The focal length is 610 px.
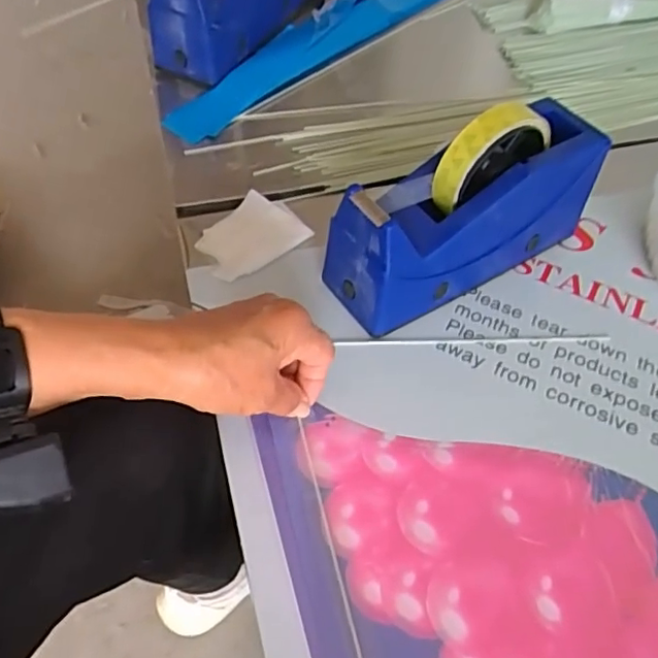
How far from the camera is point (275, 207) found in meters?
0.503

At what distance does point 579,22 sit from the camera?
2.203 feet

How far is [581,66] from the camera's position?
2.094 ft

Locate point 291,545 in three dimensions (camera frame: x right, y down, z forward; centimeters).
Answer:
(-2.1, 12.3, 34.8)

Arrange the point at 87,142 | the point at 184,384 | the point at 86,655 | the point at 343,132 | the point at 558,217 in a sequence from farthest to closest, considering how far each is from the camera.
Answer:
1. the point at 87,142
2. the point at 86,655
3. the point at 343,132
4. the point at 558,217
5. the point at 184,384

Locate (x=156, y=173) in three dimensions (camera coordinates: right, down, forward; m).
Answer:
(-0.319, -0.286, 1.127)

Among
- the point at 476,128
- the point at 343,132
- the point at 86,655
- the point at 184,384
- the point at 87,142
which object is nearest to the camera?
the point at 184,384

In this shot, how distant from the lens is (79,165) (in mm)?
1194

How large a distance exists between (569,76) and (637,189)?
0.543 ft

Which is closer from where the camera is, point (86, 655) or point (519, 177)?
point (519, 177)

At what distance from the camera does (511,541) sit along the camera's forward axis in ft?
1.163

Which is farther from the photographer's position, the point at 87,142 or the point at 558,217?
the point at 87,142

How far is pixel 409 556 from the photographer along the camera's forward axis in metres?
0.348

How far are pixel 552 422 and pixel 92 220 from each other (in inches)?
36.93

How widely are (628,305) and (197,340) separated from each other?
1.090ft

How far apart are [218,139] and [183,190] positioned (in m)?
0.072

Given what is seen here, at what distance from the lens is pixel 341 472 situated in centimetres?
37.5

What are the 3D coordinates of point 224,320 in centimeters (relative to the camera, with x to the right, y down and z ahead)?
(-5.6, -0.5, 32.6)

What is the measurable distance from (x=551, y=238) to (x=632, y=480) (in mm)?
192

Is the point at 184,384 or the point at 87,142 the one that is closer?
the point at 184,384

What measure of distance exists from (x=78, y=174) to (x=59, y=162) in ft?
0.225

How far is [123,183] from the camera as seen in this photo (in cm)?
113.8

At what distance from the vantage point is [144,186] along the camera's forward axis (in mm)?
1120
